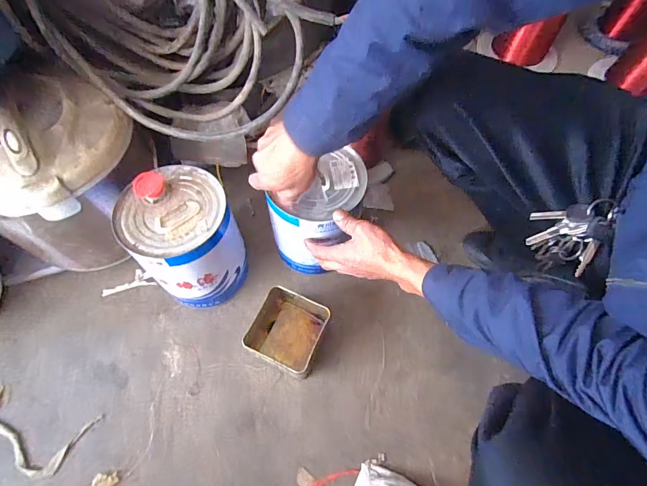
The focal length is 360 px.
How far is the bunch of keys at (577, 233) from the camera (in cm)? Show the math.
Edges: (526, 238), (610, 238)
Real span ≈ 10.6 cm
Span in the image = 610 − 526 = 84 px
Depth = focal length × real span ÷ span in the image = 360 × 10.6 ÷ 84 = 45.4 cm
